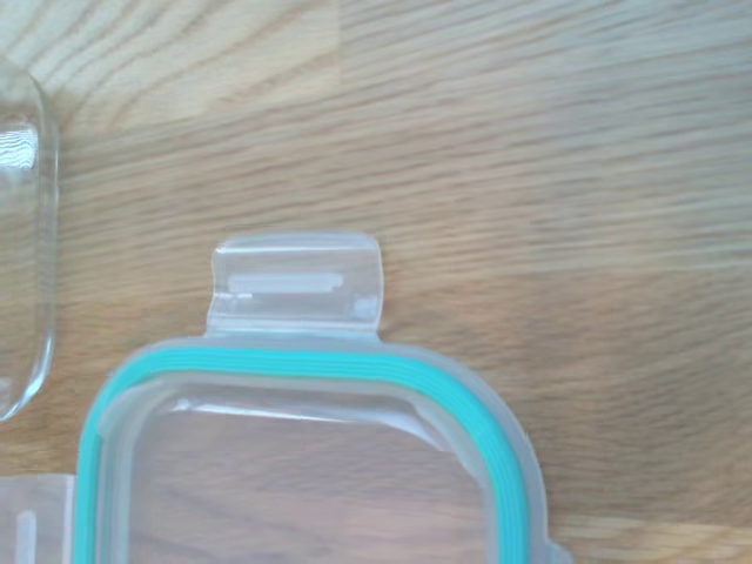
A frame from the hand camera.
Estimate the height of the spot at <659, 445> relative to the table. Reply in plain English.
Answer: Its height is 0.000 metres.
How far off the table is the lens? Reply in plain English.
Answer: The camera is at 0.156 metres.
